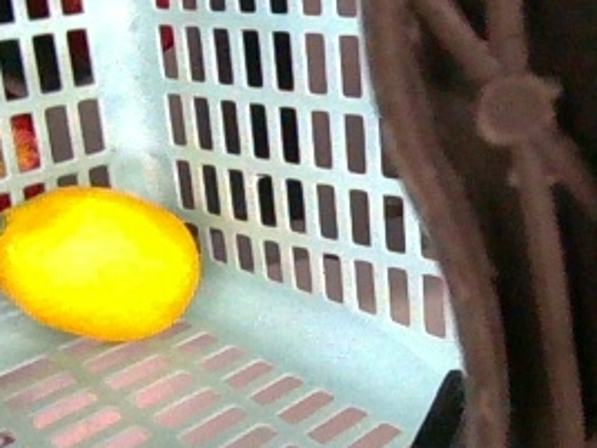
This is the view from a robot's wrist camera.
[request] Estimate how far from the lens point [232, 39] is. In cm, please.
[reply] approx. 33.1 cm
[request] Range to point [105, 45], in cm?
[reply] approx. 35.7 cm
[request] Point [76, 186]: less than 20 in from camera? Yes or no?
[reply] yes
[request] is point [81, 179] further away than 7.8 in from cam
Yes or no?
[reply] yes
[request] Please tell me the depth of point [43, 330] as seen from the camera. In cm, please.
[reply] approx. 36.7 cm
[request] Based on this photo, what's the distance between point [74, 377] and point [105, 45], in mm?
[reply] approx. 126 mm
